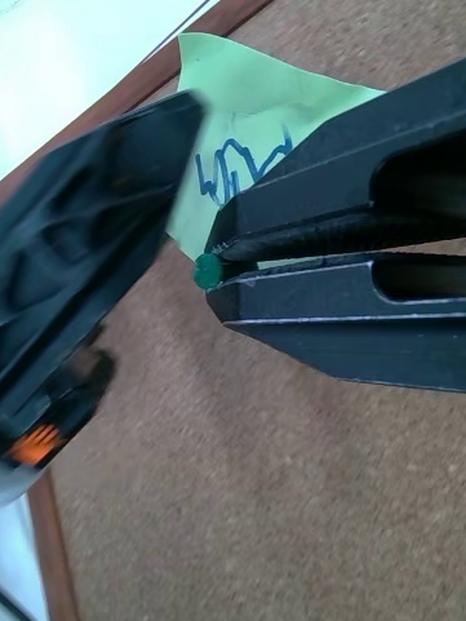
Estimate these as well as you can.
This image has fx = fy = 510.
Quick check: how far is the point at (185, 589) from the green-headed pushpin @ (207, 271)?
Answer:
163 mm
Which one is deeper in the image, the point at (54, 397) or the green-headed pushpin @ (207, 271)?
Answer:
The point at (54, 397)
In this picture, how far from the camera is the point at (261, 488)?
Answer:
195 mm
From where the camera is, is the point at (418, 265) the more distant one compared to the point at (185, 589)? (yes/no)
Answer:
No
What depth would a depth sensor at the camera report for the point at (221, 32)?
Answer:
240 mm
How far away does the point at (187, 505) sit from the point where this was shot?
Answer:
209 mm
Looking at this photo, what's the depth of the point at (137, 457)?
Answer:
226 mm
